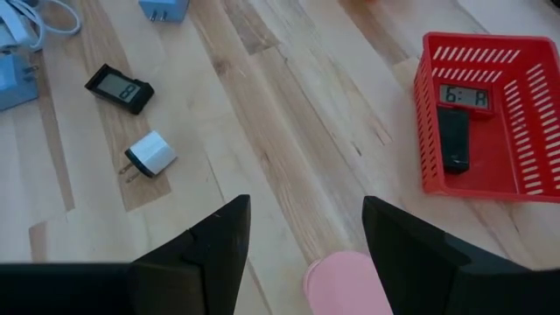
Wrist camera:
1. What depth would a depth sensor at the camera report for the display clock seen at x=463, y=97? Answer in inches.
11.1 in
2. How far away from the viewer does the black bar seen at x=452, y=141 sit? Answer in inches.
10.3 in
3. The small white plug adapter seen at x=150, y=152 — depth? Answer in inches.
10.1 in
